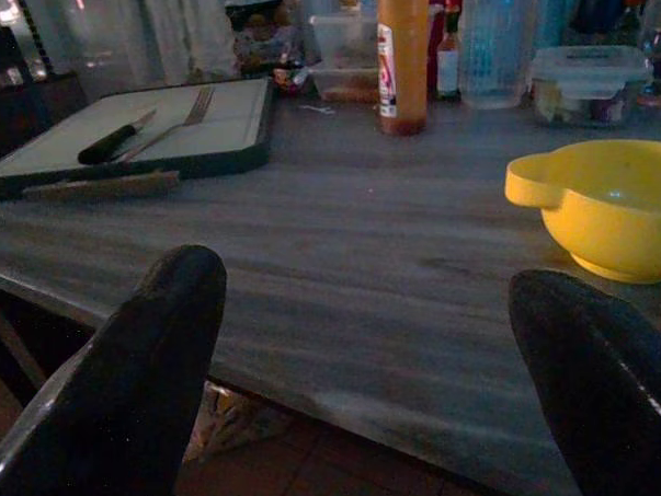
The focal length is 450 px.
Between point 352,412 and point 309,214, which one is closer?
point 352,412

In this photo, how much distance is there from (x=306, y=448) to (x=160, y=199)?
0.733 metres

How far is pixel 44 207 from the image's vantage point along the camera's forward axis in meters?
0.412

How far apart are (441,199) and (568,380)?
0.280 meters

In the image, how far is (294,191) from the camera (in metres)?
0.387

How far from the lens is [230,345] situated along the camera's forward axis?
23.2cm

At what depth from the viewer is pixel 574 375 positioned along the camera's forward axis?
0.246 ft

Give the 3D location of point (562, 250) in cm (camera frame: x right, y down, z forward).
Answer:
(14.3, 0.1, 27.1)

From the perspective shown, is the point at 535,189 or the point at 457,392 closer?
the point at 457,392

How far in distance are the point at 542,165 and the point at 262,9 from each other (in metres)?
0.611

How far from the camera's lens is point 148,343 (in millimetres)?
66

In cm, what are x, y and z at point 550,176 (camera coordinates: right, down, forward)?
(13.4, -4.3, 26.7)

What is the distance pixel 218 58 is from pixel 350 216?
26.94 inches

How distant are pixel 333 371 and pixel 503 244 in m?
0.145

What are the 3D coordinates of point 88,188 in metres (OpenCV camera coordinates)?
(-0.220, -0.054, 0.411)

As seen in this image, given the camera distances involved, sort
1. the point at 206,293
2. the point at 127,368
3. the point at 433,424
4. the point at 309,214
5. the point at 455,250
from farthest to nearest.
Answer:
1. the point at 309,214
2. the point at 455,250
3. the point at 433,424
4. the point at 206,293
5. the point at 127,368

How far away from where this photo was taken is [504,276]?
0.255m

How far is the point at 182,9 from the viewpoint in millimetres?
865

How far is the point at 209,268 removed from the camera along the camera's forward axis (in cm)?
9.3

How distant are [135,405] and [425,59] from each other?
463 mm

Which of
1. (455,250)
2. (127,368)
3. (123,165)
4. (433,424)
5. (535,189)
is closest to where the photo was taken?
(127,368)

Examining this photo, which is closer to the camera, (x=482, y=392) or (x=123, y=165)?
(x=482, y=392)

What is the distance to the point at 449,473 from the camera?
6.83 inches
